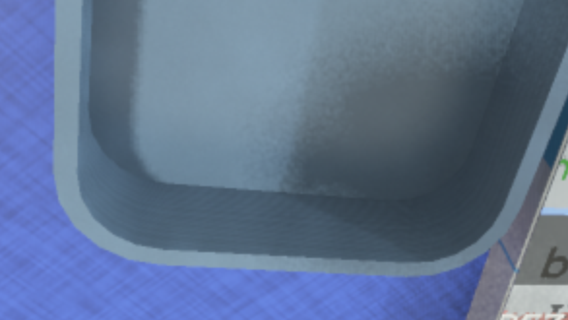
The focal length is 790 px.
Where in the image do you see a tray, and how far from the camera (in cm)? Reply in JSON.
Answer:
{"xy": [322, 45], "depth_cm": 22.2}

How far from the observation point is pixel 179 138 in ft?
0.769

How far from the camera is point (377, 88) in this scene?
23.2 centimetres

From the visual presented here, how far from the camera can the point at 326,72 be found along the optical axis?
0.745 feet

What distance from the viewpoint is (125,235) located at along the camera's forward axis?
8.45 inches

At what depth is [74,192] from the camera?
0.667 feet
